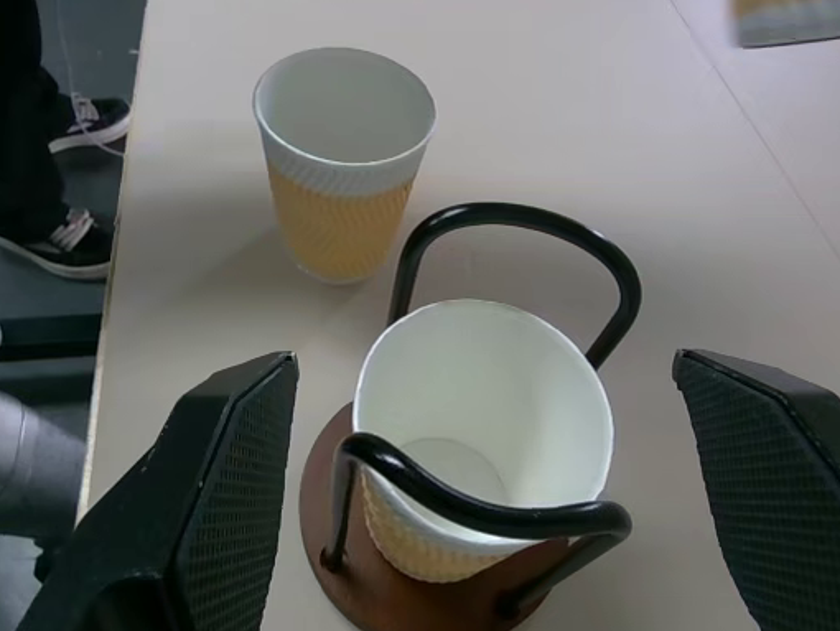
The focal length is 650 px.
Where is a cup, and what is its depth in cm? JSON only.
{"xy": [345, 117], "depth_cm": 30.0}
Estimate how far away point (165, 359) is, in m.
0.28
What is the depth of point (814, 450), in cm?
7.0
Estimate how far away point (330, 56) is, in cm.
28.1
